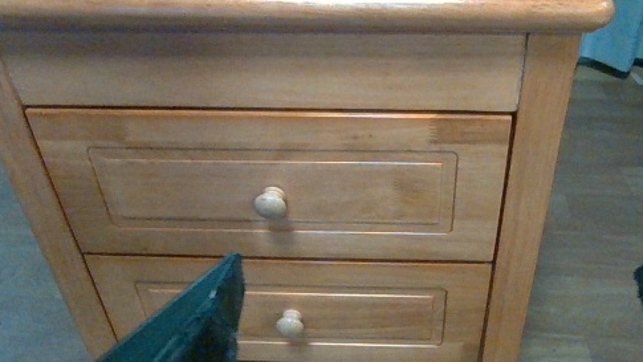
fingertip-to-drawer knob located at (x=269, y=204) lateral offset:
Left: 10.5 centimeters
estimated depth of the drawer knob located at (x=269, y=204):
42.5 centimeters
